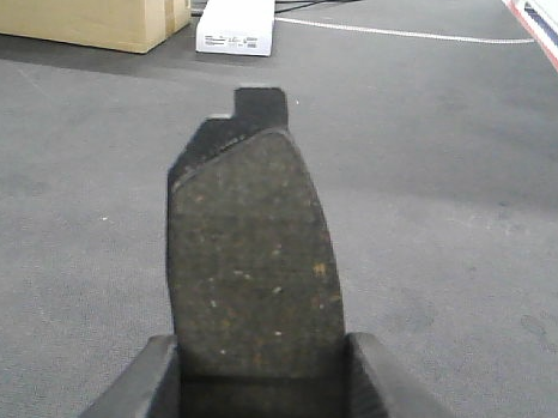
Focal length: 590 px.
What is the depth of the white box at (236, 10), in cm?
116.3
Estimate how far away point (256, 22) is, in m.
1.109
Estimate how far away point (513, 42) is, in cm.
123.0
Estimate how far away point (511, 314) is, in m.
0.514
